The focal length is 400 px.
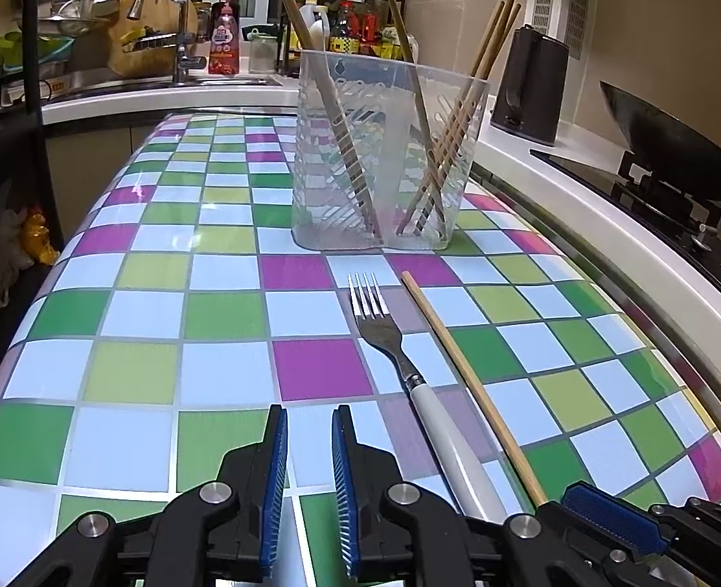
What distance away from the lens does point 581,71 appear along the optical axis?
2.996 feet

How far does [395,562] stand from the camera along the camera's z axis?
2.51 inches

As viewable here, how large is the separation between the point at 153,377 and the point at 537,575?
0.187 meters

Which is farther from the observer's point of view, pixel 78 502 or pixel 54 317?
pixel 54 317

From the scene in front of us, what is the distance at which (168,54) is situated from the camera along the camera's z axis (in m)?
0.986

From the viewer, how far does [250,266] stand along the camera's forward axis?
279mm

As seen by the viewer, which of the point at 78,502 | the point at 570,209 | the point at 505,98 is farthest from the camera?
the point at 505,98

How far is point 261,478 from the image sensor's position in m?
0.082

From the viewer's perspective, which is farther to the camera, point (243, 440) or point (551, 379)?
point (551, 379)

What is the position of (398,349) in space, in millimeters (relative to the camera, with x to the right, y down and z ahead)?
(23, 33, 231)

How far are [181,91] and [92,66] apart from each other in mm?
665

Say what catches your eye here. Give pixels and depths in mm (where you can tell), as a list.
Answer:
- white-handled fork (401, 361): 222 mm
- clear plastic holder (391, 189)
- checkered table (155, 361): 188 mm
- single wooden chopstick (465, 375): 222 mm
- sink (180, 78): 1034 mm
- wok (666, 154)

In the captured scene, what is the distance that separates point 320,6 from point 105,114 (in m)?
0.791

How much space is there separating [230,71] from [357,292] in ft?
3.932

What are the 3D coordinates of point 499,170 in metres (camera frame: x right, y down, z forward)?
(0.208, -0.180, 0.544)

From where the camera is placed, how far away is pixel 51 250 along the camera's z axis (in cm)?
74.6

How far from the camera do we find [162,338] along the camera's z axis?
0.204 metres

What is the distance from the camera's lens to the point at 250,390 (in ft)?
0.618
